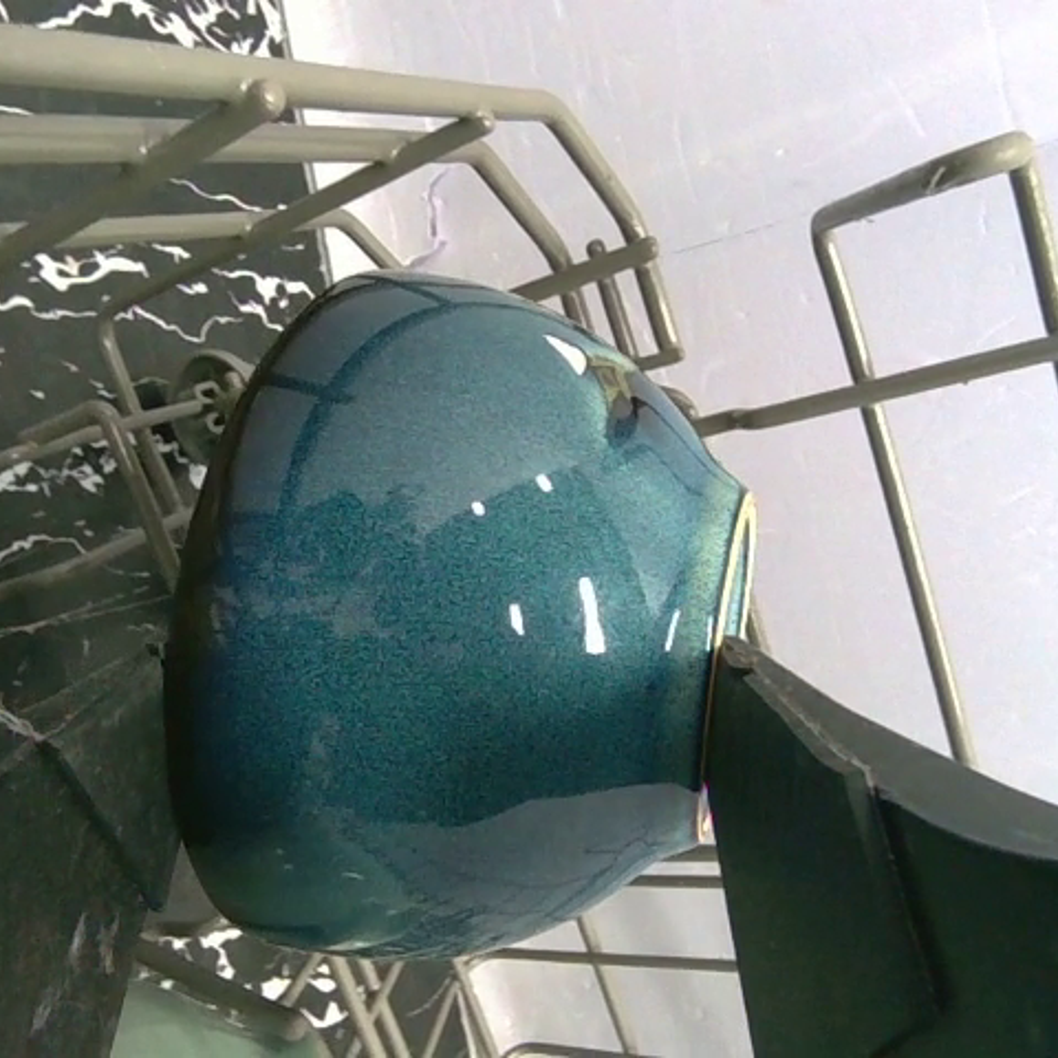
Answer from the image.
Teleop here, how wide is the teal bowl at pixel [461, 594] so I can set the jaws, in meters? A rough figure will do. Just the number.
0.07
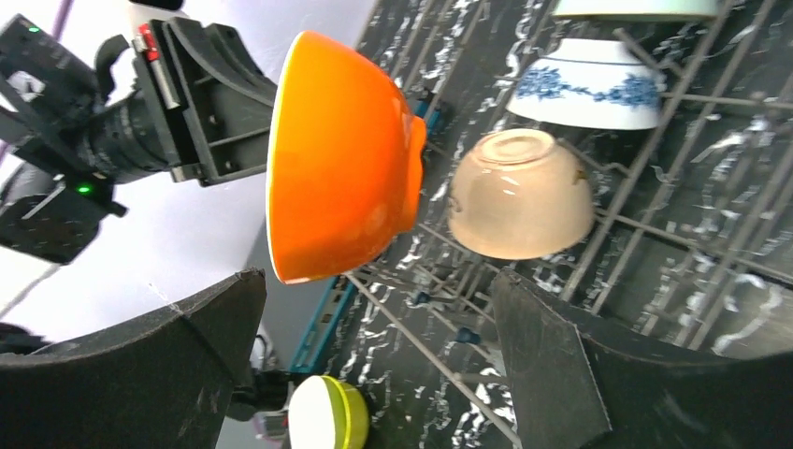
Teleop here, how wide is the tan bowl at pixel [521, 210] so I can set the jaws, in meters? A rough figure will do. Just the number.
0.10
